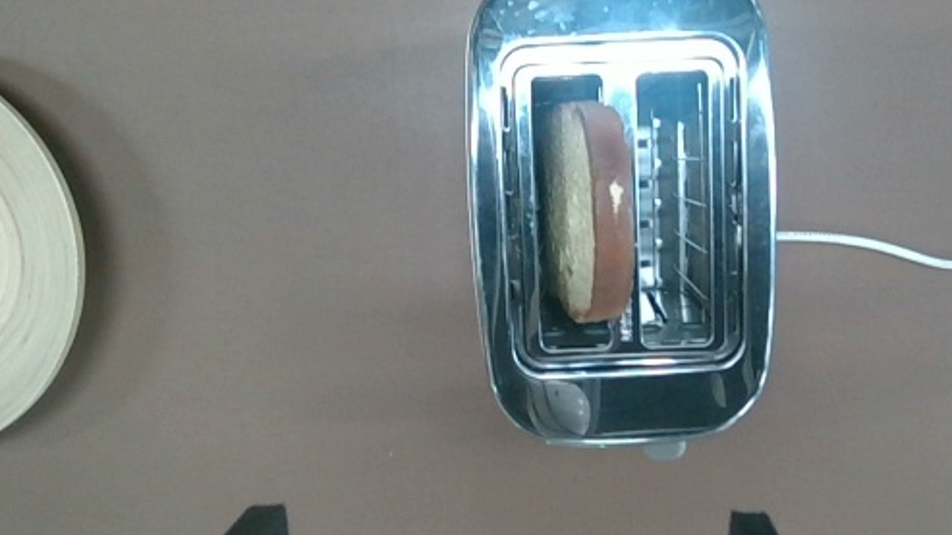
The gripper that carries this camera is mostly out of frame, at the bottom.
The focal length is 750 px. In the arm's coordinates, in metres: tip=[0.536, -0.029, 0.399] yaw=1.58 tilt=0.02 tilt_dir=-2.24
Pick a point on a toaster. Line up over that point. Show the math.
Toaster: pixel (649, 35)
Spot straight below the gripper: (548, 326)
Offset right in the image ≈ 0.051 m
Offset up in the image ≈ 0.146 m
Image right, in the arm's axes = (cos(yaw), sin(yaw)) = (cos(1.58), sin(1.58)) = (-0.009, 1.000)
Image up, in the arm's axes = (-sin(yaw), cos(yaw)) = (-1.000, -0.009)
Move = offset right · image right + offset up · image up = 0.051 · (-0.009, 1.000) + 0.146 · (-1.000, -0.009) = (-0.146, 0.050) m
New position = tip + move = (0.536, -0.029) + (-0.146, 0.050) = (0.390, 0.021) m
Length of the move = √((-0.146)² + 0.050²) = 0.154 m
Already lined up (within 0.02 m)? 0.154 ≥ 0.02, so no
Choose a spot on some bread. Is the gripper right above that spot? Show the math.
Bread: pixel (582, 141)
Spot straight below the gripper: (548, 326)
Offset right in the image ≈ 0.018 m
Offset up in the image ≈ 0.093 m
Image right, in the arm's axes = (cos(yaw), sin(yaw)) = (cos(1.58), sin(1.58)) = (-0.009, 1.000)
Image up, in the arm's axes = (-sin(yaw), cos(yaw)) = (-1.000, -0.009)
Move = offset right · image right + offset up · image up = 0.018 · (-0.009, 1.000) + 0.093 · (-1.000, -0.009) = (-0.093, 0.017) m
New position = tip + move = (0.536, -0.029) + (-0.093, 0.017) = (0.443, -0.012) m
Length of the move = √((-0.093)² + 0.017²) = 0.095 m
Lined up (within 0.02 m)? 0.095 ≥ 0.02, so no
